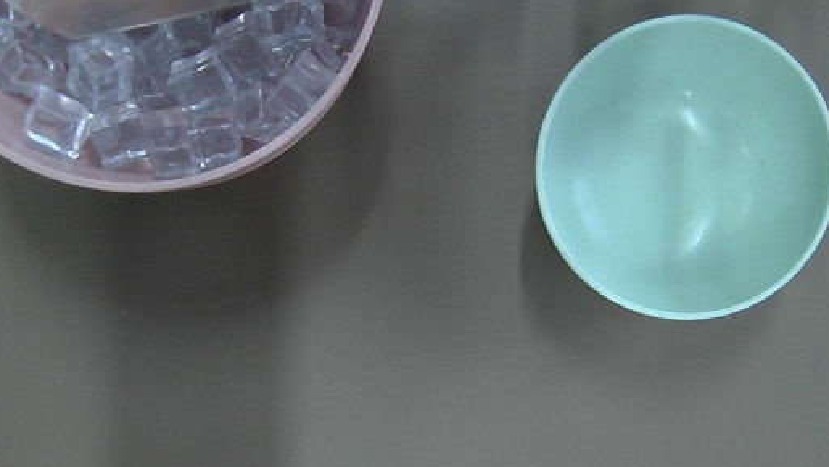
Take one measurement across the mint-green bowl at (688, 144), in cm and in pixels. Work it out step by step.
Actual size ≈ 13.6 cm
Edge pixels: (687, 16), (687, 319)
Size in the image = 319 - 16 = 303 px
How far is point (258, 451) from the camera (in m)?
0.389
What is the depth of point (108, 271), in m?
0.385
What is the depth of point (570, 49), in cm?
38.7
